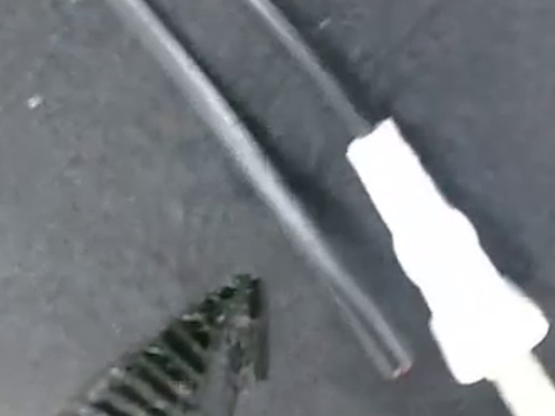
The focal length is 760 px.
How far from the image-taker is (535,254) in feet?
0.415

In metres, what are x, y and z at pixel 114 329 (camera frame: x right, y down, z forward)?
(-0.034, 0.025, 0.162)

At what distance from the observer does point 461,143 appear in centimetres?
12.0

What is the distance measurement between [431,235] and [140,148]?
0.053 meters

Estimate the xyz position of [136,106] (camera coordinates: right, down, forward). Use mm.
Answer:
(-24, -17, 132)

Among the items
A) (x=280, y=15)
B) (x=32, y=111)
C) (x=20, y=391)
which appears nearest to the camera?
(x=280, y=15)

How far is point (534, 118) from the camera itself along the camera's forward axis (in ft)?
0.375

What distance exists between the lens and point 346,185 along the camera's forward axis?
0.129 metres

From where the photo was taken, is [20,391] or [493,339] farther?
[20,391]

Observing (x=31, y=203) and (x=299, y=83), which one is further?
(x=31, y=203)

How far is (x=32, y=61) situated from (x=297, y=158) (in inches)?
1.91

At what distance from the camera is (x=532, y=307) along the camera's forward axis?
5.19 inches

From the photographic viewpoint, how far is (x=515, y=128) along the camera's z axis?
116mm

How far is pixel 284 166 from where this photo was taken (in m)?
0.130

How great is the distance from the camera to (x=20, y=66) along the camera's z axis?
0.134 meters

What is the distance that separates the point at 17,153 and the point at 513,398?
103mm

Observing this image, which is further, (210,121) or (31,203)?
(31,203)

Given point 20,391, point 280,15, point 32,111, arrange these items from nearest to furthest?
point 280,15, point 32,111, point 20,391

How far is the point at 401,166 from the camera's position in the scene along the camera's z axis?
0.406 feet

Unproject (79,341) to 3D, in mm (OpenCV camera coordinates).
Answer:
(-42, 29, 167)

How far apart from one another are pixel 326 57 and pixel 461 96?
0.072ft

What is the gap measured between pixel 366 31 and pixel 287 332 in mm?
64
